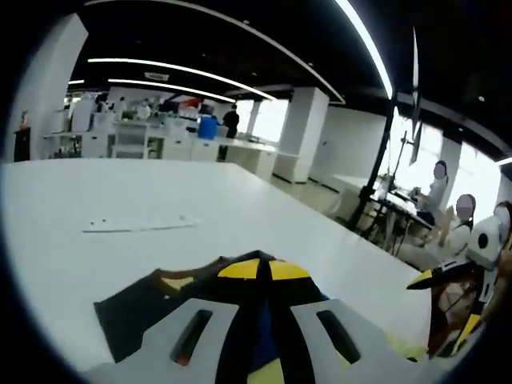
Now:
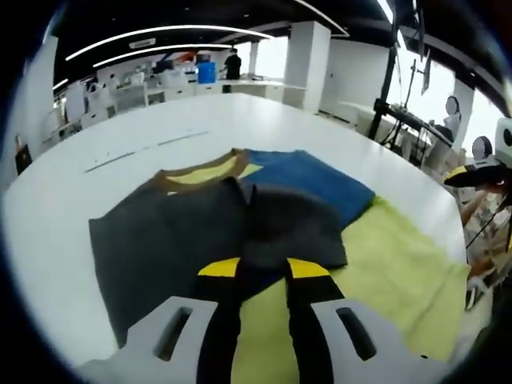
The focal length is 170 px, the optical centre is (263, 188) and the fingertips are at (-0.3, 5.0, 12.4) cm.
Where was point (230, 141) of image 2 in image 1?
[218, 242]
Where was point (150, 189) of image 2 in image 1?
[149, 285]
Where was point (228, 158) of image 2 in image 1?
[215, 267]
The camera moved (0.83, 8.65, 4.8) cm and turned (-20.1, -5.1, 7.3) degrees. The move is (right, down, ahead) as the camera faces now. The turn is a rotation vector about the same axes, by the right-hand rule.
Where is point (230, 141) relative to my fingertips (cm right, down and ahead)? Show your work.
Same point in image 1: (218, 242)
Lens distortion: too large to triangulate
Depth by eye: about 30.6 cm
Right of the camera: about -6.2 cm
Down from the camera: about -8.8 cm
Offset = (right, down, depth) - fingertips = (-6.2, -8.8, 30.6) - (-0.3, 5.0, 12.4) = (-5.9, -13.8, 18.2) cm
Between the fingers? no
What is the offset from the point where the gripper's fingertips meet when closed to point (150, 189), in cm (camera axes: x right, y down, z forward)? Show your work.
Same point in image 1: (149, 285)
Lens distortion: too large to triangulate
Depth by eye: about 17.3 cm
Right of the camera: about -13.7 cm
Down from the camera: about 0.1 cm
Offset = (right, down, depth) - fingertips = (-13.7, 0.1, 17.3) - (-0.3, 5.0, 12.4) = (-13.4, -4.9, 4.9) cm
Between the fingers? no
